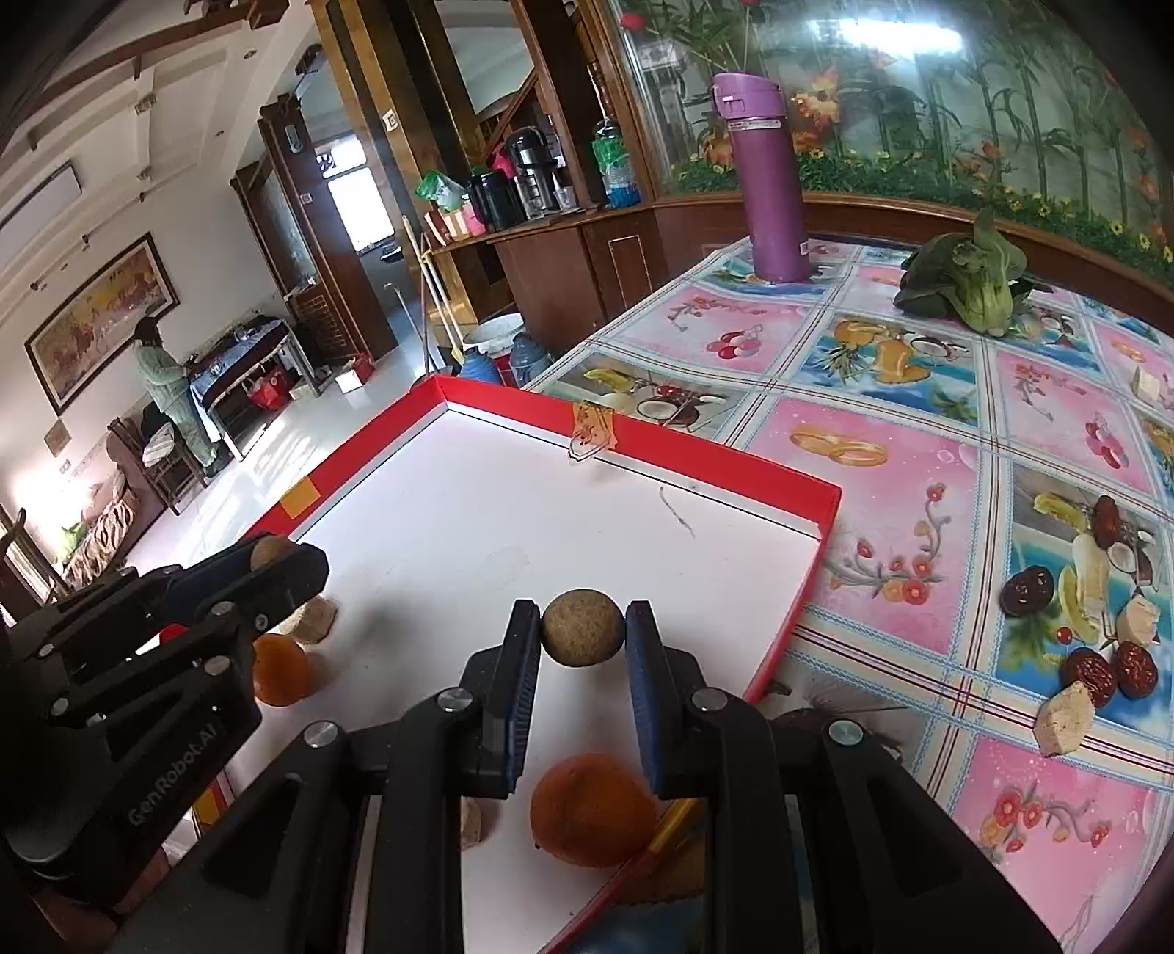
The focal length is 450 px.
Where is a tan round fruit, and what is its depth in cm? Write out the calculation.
Pixel: (580, 621)
Opposite edges: (583, 589), (583, 665)
Size in pixels = 665 - 589 = 76 px
Real size ≈ 2.1 cm
Distance from the camera = focal length × real size / size in pixels = 450 × 2.1 / 76 = 12.4 cm
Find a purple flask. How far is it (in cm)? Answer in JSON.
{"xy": [768, 183], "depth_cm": 32.4}
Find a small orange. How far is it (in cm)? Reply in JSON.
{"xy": [283, 677], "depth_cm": 14.6}
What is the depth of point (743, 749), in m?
0.064
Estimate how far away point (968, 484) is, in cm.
15.8
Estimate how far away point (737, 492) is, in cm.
18.4
